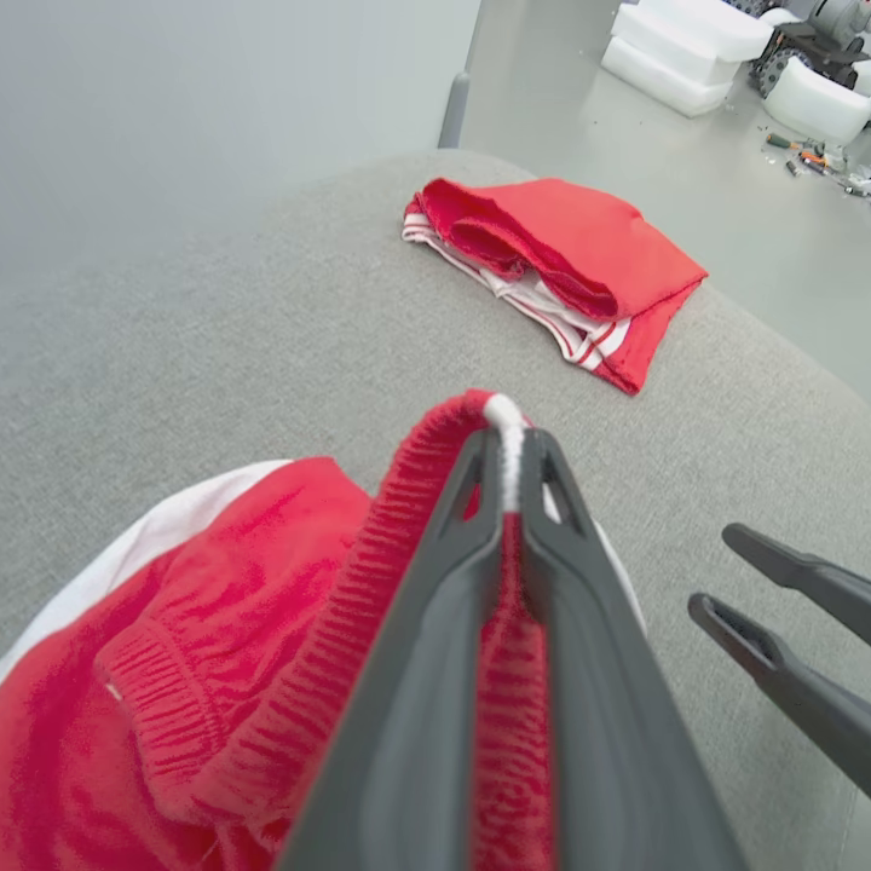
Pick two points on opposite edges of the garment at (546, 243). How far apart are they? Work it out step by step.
Real span ≈ 16.2 cm
Edge pixels: (473, 189), (665, 332)
Apparent span = √((665 - 473)² + (332 - 189)²) = 239 px
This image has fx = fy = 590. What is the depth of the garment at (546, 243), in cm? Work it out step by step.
Depth = focal length · real span / apparent span = 590 · 16.2 / 239 = 40.0 cm
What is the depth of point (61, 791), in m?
0.159
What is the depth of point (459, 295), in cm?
38.2
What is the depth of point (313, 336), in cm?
32.1
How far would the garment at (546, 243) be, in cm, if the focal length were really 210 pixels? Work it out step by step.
Depth = focal length · real span / apparent span = 210 · 16.2 / 239 = 14.2 cm
